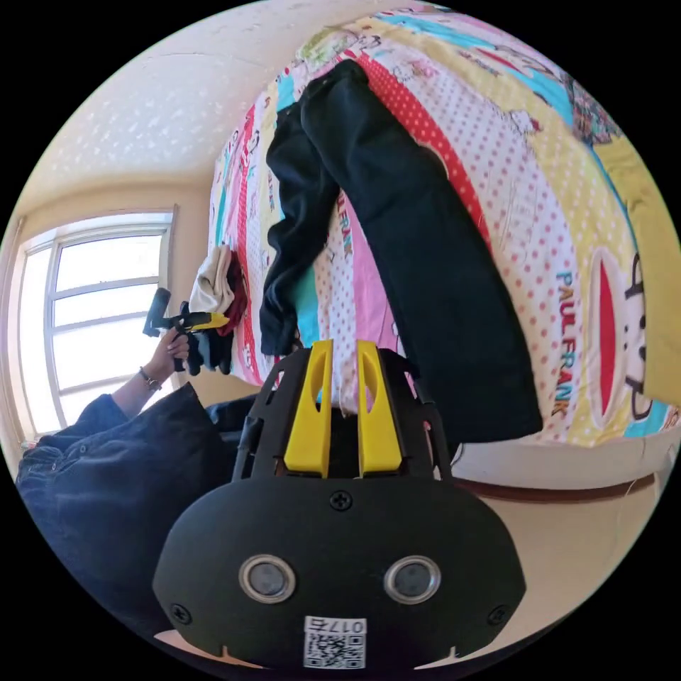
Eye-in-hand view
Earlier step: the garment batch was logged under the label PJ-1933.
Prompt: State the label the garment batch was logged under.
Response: The garment batch was logged under the label PJ-1933.

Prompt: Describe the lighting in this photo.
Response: Bright daylight, with the window overexposed

Prompt: I'm wondering how far the surface at (299, 249) is from the point at (412, 249). Give it in metres. Return JSON.
Response: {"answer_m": 0.260}

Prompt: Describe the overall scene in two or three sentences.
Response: A black gripper with yellow fingers points toward a bed covered with a colourful patterned sheet, with a pair of black pants laid out on it. A person in dark clothing at the left holds another black and yellow gripper, near a window and a small pile of clothes.

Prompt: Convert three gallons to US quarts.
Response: Three US gallons equal 12 US quarts.

Prompt: Along the viewing direction, how far away is the point at (412, 249) (metres)? Return JSON.
Response: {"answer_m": 0.243}

Prompt: Which is the closer of the two, the surface at (375, 325) or the surface at (428, 214)? Return JSON.
Response: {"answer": "surface at (428, 214)"}

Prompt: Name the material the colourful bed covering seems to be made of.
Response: Printed fabric

Prompt: Camera distance of the surface at (494, 425) (metres)? Return JSON.
Response: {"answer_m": 0.192}

